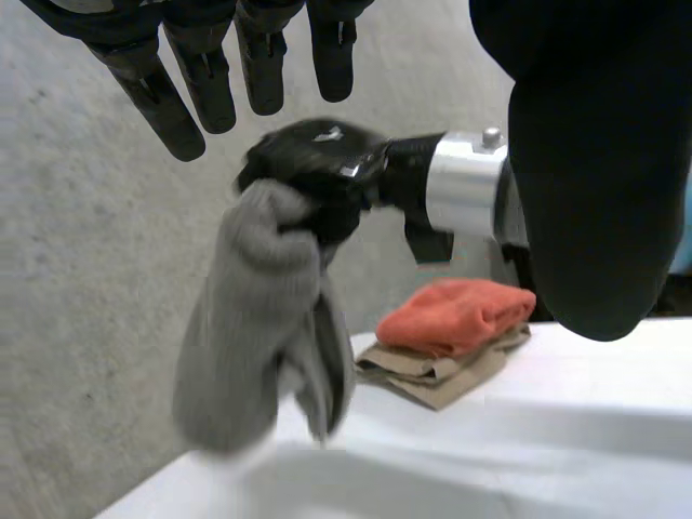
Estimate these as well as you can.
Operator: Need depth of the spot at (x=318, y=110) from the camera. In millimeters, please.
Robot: 974
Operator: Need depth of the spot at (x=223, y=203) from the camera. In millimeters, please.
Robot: 778
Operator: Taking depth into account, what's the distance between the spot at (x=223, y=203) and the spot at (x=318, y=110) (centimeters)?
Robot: 35.0
